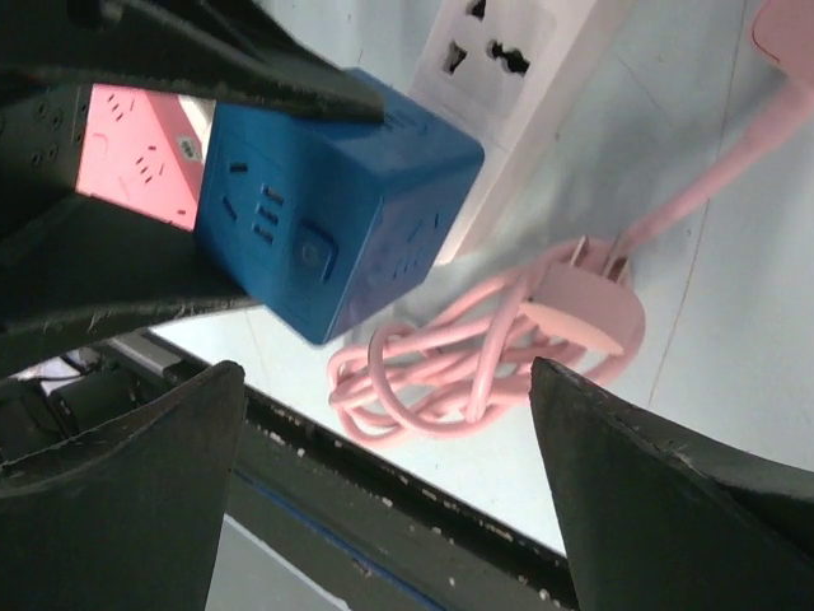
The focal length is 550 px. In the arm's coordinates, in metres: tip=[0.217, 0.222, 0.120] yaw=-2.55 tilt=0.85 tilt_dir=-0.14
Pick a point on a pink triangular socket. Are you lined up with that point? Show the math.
Pink triangular socket: at (584, 308)
Spot straight below the gripper: (507, 306)
Offset right in the image ~ 0.032 m
Offset up in the image ~ 0.011 m
Image right, in the arm's axes = (cos(yaw), sin(yaw)) = (cos(-2.55), sin(-2.55)) = (-0.830, -0.558)
Image up, in the arm's axes = (-sin(yaw), cos(yaw)) = (0.558, -0.830)
Move = offset right * image right + offset up * image up = 0.032 * (-0.830, -0.558) + 0.011 * (0.558, -0.830) = (-0.020, -0.027) m
Goal = tip + move = (0.217, 0.222) + (-0.020, -0.027) = (0.197, 0.195) m
Distance to move = sqrt((-0.020)**2 + (-0.027)**2) = 0.034 m
Lined up (within 0.02 m)? 0.034 >= 0.02, so no
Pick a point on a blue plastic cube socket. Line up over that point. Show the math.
Blue plastic cube socket: at (333, 197)
Spot straight below the gripper: (507, 306)
Offset right in the image ~ -0.013 m
Offset up in the image ~ 0.046 m
Image right, in the arm's axes = (cos(yaw), sin(yaw)) = (cos(-2.55), sin(-2.55)) = (-0.830, -0.558)
Image up, in the arm's axes = (-sin(yaw), cos(yaw)) = (0.558, -0.830)
Move = offset right * image right + offset up * image up = -0.013 * (-0.830, -0.558) + 0.046 * (0.558, -0.830) = (0.036, -0.031) m
Goal = tip + move = (0.217, 0.222) + (0.036, -0.031) = (0.253, 0.191) m
Distance to move = sqrt(0.036**2 + (-0.031)**2) = 0.048 m
Already lined up (within 0.02 m)? 0.048 >= 0.02, so no
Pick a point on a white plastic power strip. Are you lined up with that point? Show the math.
White plastic power strip: at (513, 51)
Spot straight below the gripper: (507, 306)
Offset right in the image ~ -0.009 m
Offset up in the image ~ 0.084 m
Image right, in the arm's axes = (cos(yaw), sin(yaw)) = (cos(-2.55), sin(-2.55)) = (-0.830, -0.558)
Image up, in the arm's axes = (-sin(yaw), cos(yaw)) = (0.558, -0.830)
Move = offset right * image right + offset up * image up = -0.009 * (-0.830, -0.558) + 0.084 * (0.558, -0.830) = (0.054, -0.065) m
Goal = tip + move = (0.217, 0.222) + (0.054, -0.065) = (0.271, 0.157) m
Distance to move = sqrt(0.054**2 + (-0.065)**2) = 0.085 m
Lined up (within 0.02 m)? 0.085 >= 0.02, so no
